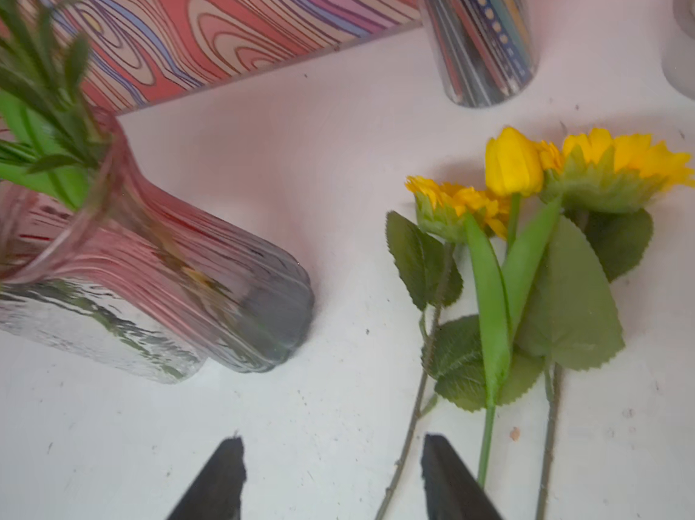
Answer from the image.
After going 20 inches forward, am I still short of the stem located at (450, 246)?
No
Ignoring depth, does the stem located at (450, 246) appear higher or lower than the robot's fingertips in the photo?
Higher
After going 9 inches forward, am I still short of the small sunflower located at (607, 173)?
No
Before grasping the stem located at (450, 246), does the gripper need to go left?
No
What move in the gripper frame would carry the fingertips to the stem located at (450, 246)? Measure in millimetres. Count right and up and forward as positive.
87, -66, 214
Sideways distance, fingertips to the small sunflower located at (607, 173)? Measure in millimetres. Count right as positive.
164
